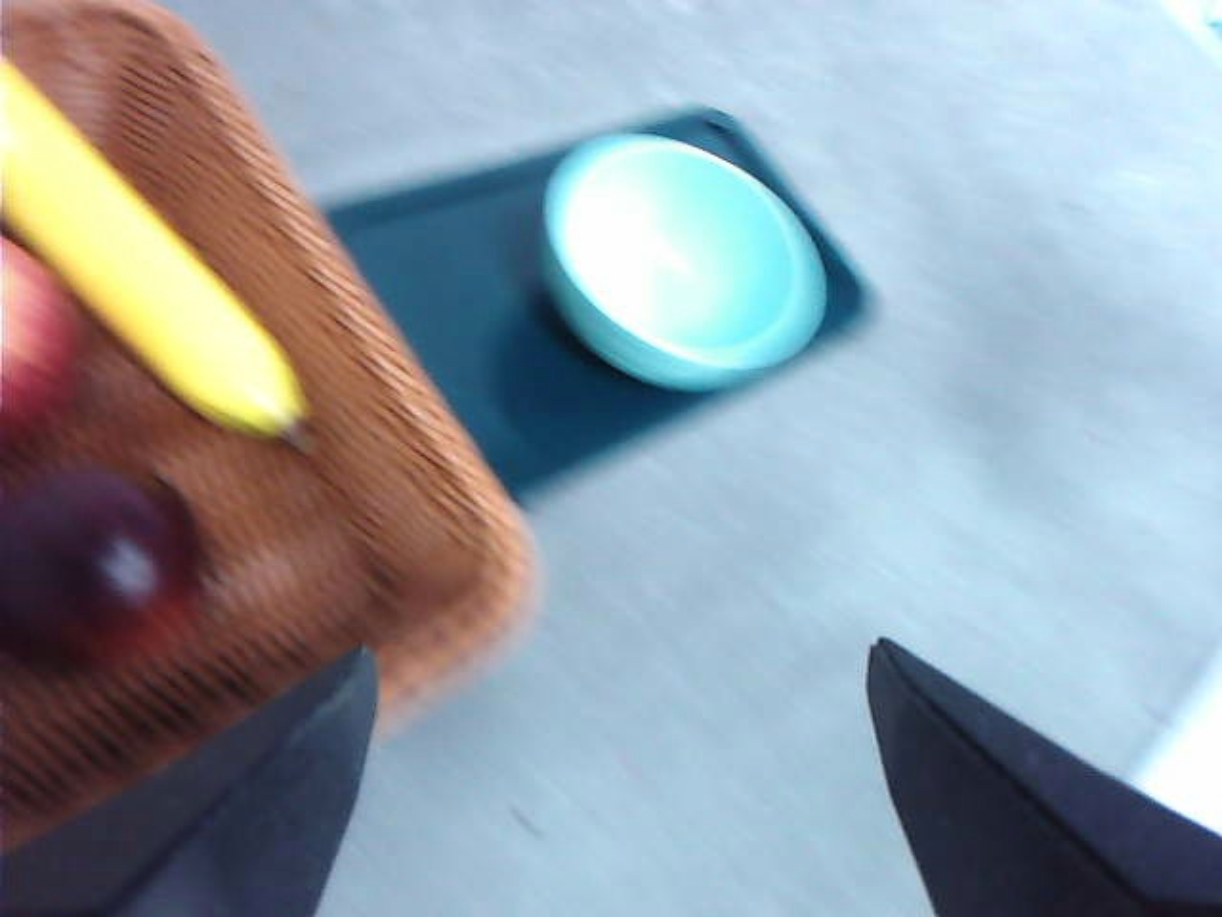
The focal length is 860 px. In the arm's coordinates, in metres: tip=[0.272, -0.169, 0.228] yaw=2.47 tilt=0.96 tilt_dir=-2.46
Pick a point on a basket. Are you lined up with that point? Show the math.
Basket: at (379, 539)
Going straight down, the gripper lands at: (450, 871)
Offset right in the picture ≈ -0.041 m
Offset up in the picture ≈ 0.104 m
Picture right, in the arm's axes = (cos(yaw), sin(yaw)) = (cos(2.47), sin(2.47)) = (-0.783, 0.622)
Picture up, in the arm's axes = (-sin(yaw), cos(yaw)) = (-0.622, -0.783)
Move = offset right · picture right + offset up · picture up = -0.041 · (-0.783, 0.622) + 0.104 · (-0.622, -0.783) = (-0.033, -0.107) m
Goal = tip + move = (0.272, -0.169) + (-0.033, -0.107) = (0.239, -0.276) m
Length of the move = √((-0.033)² + (-0.107)²) = 0.112 m
Lined up (within 0.02 m)? 0.112 ≥ 0.02, so no
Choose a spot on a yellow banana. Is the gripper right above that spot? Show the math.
Yellow banana: at (69, 205)
Going straight down, the gripper lands at: (450, 871)
Offset right in the picture ≈ -0.153 m
Offset up in the picture ≈ 0.185 m
Picture right, in the arm's axes = (cos(yaw), sin(yaw)) = (cos(2.47), sin(2.47)) = (-0.783, 0.622)
Picture up, in the arm's axes = (-sin(yaw), cos(yaw)) = (-0.622, -0.783)
Move = offset right · picture right + offset up · picture up = -0.153 · (-0.783, 0.622) + 0.185 · (-0.622, -0.783) = (0.005, -0.240) m
Goal = tip + move = (0.272, -0.169) + (0.005, -0.240) = (0.277, -0.409) m
Length of the move = √(0.005² + (-0.240)²) = 0.240 m
Lined up (within 0.02 m)? 0.240 ≥ 0.02, so no
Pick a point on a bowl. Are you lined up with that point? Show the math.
Bowl: at (680, 268)
Going straight down, the gripper lands at: (450, 871)
Offset right in the picture ≈ 0.083 m
Offset up in the picture ≈ 0.274 m
Picture right, in the arm's axes = (cos(yaw), sin(yaw)) = (cos(2.47), sin(2.47)) = (-0.783, 0.622)
Picture up, in the arm's axes = (-sin(yaw), cos(yaw)) = (-0.622, -0.783)
Move = offset right · picture right + offset up · picture up = 0.083 · (-0.783, 0.622) + 0.274 · (-0.622, -0.783) = (-0.235, -0.163) m
Goal = tip + move = (0.272, -0.169) + (-0.235, -0.163) = (0.037, -0.332) m
Length of the move = √((-0.235)² + (-0.163)²) = 0.286 m
Lined up (within 0.02 m)? 0.286 ≥ 0.02, so no
